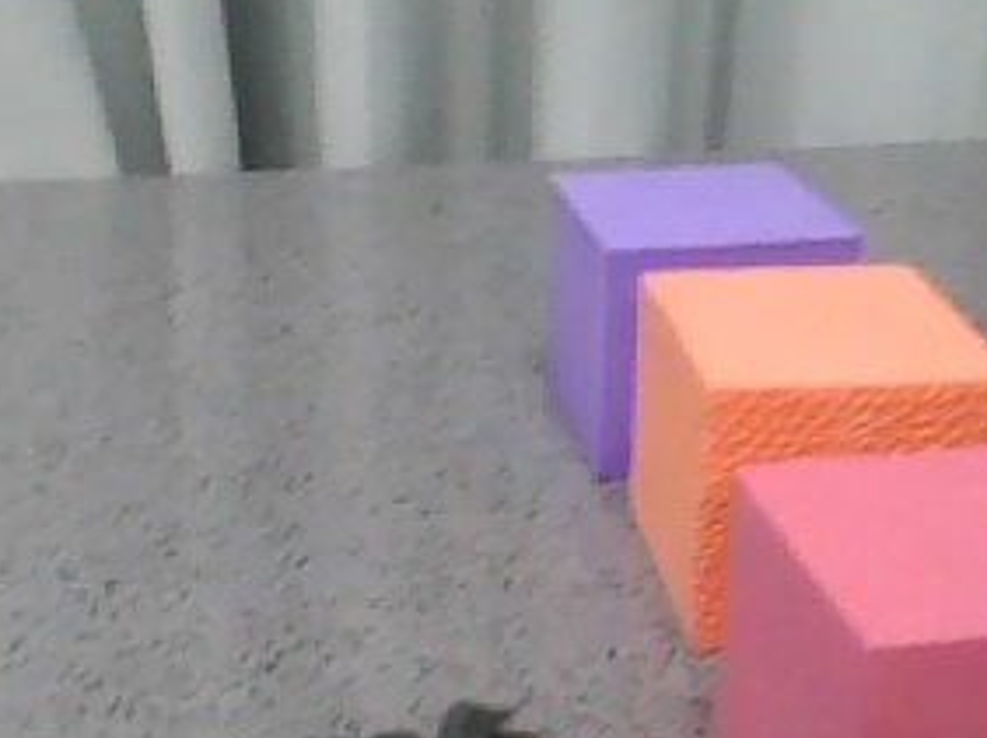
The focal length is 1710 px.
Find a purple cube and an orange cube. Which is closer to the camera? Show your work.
Purple cube: pixel (624, 222), depth ≈ 40.6 cm
Orange cube: pixel (764, 362), depth ≈ 33.0 cm
Depths: 33.0 < 40.6
Answer: orange cube
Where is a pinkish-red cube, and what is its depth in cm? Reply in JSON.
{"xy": [985, 694], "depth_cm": 24.5}
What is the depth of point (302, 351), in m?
0.490
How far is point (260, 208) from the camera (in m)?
0.606
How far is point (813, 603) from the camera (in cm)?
25.7
